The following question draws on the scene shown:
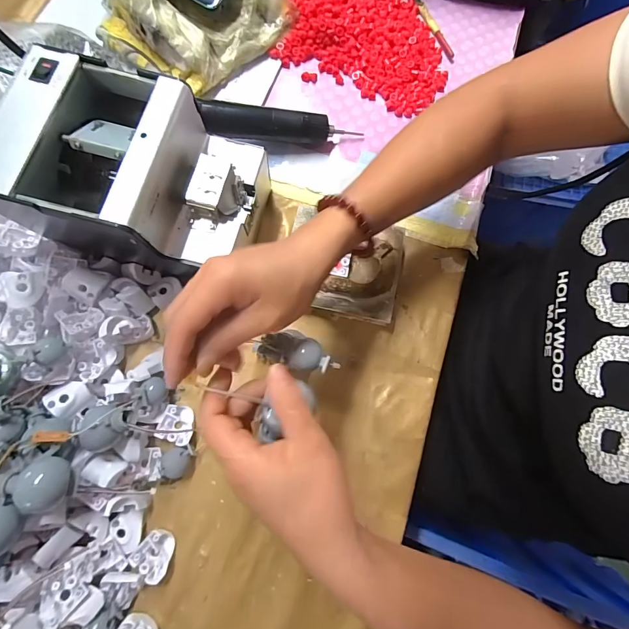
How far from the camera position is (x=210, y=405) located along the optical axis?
243 mm

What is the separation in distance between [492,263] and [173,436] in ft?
1.285

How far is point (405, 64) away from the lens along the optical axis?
434mm

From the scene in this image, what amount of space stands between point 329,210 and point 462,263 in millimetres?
214

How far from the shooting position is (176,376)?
22.7 cm

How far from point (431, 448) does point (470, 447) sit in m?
0.042

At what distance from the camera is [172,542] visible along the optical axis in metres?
0.364

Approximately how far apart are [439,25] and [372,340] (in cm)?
43.0

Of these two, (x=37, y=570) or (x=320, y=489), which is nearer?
(x=320, y=489)

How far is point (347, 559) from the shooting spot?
21.7 cm

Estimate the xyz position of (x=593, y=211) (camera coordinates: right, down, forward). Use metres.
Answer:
(0.161, -0.060, 0.208)

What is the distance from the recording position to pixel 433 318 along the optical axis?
0.398 metres

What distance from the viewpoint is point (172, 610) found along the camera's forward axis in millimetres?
361

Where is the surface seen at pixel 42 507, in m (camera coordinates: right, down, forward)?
(-0.197, 0.138, 0.300)

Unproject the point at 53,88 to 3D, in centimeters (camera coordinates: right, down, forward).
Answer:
(-19.8, -17.3, 27.7)

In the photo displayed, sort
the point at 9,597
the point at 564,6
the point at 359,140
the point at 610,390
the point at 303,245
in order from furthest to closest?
the point at 564,6 > the point at 359,140 > the point at 9,597 > the point at 303,245 > the point at 610,390

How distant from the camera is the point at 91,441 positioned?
331 mm

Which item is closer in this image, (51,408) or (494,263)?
(51,408)

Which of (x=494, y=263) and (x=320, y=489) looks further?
(x=494, y=263)

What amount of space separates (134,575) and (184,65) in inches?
19.79

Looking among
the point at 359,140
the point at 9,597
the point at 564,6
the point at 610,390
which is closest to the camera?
the point at 610,390

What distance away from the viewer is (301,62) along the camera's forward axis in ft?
1.467

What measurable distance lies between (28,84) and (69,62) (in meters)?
0.034
